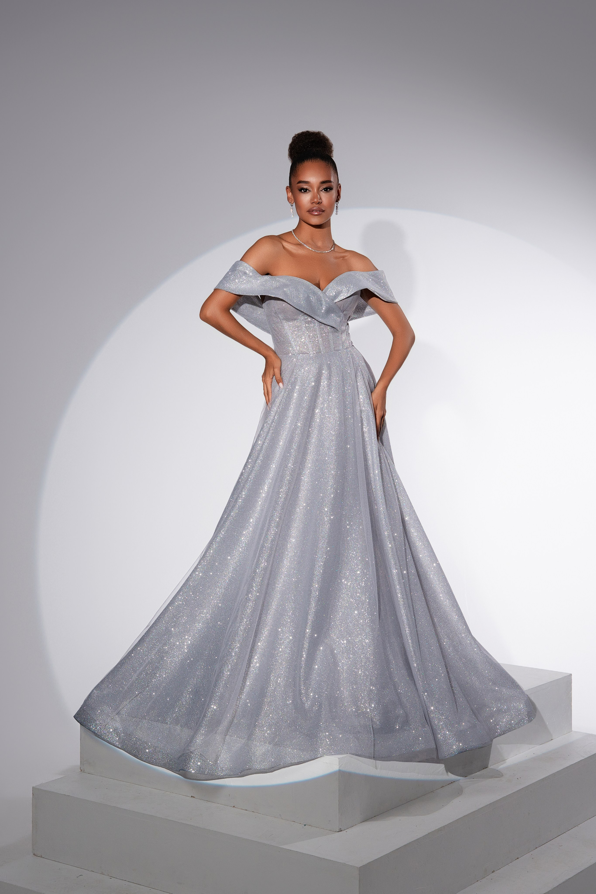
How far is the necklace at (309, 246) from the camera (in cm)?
397.0
